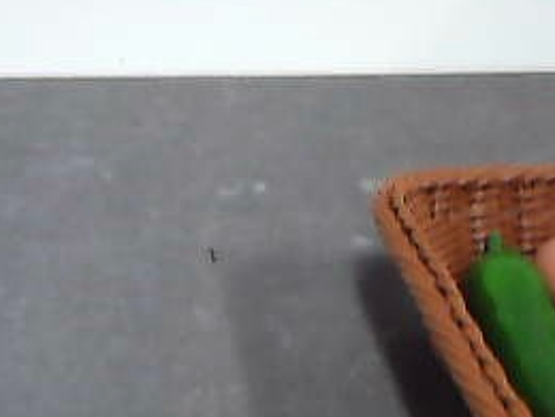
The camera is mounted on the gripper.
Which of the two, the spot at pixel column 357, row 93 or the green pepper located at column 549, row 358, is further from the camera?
the spot at pixel column 357, row 93
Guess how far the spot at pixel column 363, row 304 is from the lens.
approx. 0.451 m
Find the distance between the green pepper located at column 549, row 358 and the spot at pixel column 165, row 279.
approx. 0.191 m
